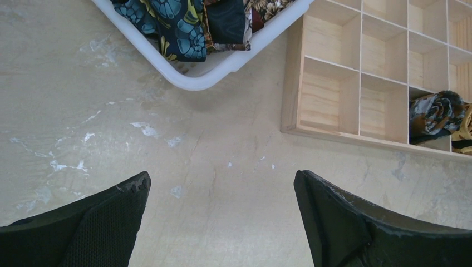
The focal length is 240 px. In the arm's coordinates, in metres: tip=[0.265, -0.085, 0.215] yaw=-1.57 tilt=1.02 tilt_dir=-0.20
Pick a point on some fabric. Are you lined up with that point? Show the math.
Fabric: pixel (436, 109)
Going straight down, the gripper lands at: (189, 174)
Gap right in the image ≈ 0.409 m
Gap up in the image ≈ 0.110 m
Image right, in the arm's axes = (cos(yaw), sin(yaw)) = (cos(-1.57), sin(-1.57)) = (0.001, -1.000)
Image up, in the arm's axes = (-sin(yaw), cos(yaw)) = (1.000, 0.001)
Move = gap right × image right + gap up × image up = 0.409 × (0.001, -1.000) + 0.110 × (1.000, 0.001) = (0.110, -0.409) m
Target = tip + move = (0.265, -0.085) + (0.110, -0.409) = (0.375, -0.494) m
Length of the move = √(0.110² + (-0.409)²) = 0.424 m
Lined up (within 0.02 m)? 0.424 ≥ 0.02, so no
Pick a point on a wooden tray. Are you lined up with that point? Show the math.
Wooden tray: pixel (368, 52)
Going straight down, the gripper lands at: (189, 174)
Gap right in the image ≈ 0.335 m
Gap up in the image ≈ 0.235 m
Image right, in the arm's axes = (cos(yaw), sin(yaw)) = (cos(-1.57), sin(-1.57)) = (0.001, -1.000)
Image up, in the arm's axes = (-sin(yaw), cos(yaw)) = (1.000, 0.001)
Move = gap right × image right + gap up × image up = 0.335 × (0.001, -1.000) + 0.235 × (1.000, 0.001) = (0.235, -0.335) m
Target = tip + move = (0.265, -0.085) + (0.235, -0.335) = (0.500, -0.420) m
Length of the move = √(0.235² + (-0.335)²) = 0.409 m
Lined up (within 0.02 m)? 0.409 ≥ 0.02, so no
